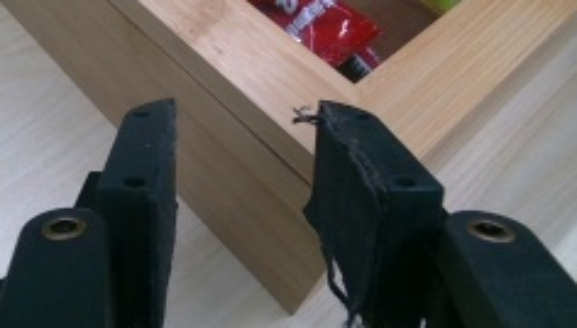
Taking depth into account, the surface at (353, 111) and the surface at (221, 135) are 0.061 metres apart.
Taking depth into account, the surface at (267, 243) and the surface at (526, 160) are 0.135 metres apart.
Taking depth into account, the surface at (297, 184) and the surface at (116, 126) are 0.109 metres apart.
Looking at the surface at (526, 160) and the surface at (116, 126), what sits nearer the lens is the surface at (116, 126).
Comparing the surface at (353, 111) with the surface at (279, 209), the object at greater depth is the surface at (279, 209).
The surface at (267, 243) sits 0.171 metres from the camera.
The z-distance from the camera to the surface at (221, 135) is 0.151 metres.
